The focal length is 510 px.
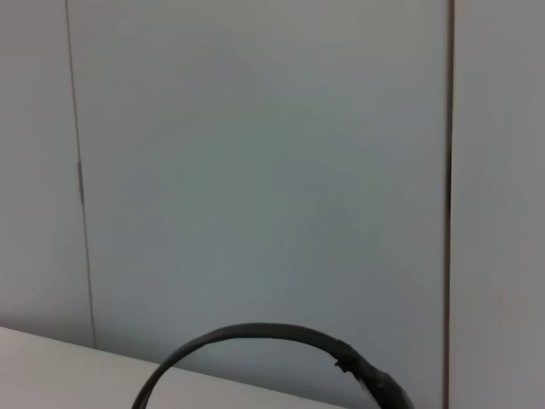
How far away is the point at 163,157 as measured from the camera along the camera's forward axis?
0.514 metres

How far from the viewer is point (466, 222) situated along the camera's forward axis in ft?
1.275

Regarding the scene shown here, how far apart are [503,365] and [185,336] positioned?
304mm

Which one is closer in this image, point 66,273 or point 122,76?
point 122,76

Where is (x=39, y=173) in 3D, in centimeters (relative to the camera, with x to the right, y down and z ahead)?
(-27.1, -3.7, 59.2)

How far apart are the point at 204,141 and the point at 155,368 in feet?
0.751

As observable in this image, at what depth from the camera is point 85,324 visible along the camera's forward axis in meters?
0.602

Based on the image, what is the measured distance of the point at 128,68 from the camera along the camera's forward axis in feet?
1.691

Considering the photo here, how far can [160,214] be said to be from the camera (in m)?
0.527

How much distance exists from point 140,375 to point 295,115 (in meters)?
0.287

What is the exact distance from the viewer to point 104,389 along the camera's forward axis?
472mm

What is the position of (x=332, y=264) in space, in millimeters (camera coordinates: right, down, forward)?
(47, 51, 445)

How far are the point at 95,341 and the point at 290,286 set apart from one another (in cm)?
27.0

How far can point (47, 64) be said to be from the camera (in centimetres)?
56.1

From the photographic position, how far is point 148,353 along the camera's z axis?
0.565 m

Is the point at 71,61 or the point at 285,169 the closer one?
the point at 285,169

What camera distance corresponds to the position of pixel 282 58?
436 mm

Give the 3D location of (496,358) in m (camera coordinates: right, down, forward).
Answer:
(0.166, 0.116, 0.395)

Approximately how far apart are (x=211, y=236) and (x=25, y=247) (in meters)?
0.265

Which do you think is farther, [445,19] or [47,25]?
[47,25]

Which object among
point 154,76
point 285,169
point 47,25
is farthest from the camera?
point 47,25

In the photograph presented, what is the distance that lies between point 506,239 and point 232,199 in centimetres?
23.6

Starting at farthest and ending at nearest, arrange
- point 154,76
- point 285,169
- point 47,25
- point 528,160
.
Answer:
point 47,25 → point 154,76 → point 285,169 → point 528,160
